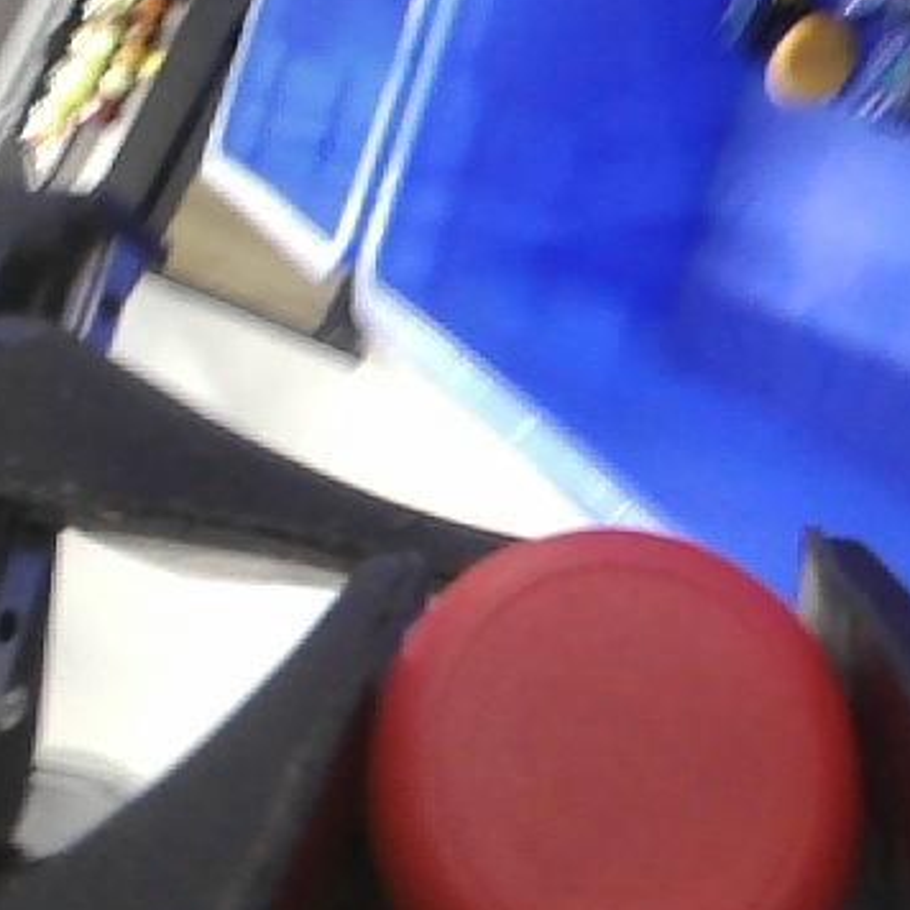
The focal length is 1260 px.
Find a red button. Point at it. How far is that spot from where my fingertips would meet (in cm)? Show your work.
Where the fingertips would meet: pixel (622, 643), depth ~ 11.7 cm
Red button: pixel (612, 750), depth ~ 9.3 cm
Ahead = object depth - fingertip depth = 9.3 - 11.7 = -2.4 cm
Right of the fingertips ~ -0.1 cm
Down from the fingertips ~ 0.2 cm
Total distance = sqrt(ahead**2 + right**2 + down**2) = sqrt((-2.4)**2 + (-0.1)**2 + 0.2**2) = 2.4 cm
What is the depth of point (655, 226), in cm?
63.6
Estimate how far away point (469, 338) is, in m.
0.596
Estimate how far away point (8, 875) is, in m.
0.170
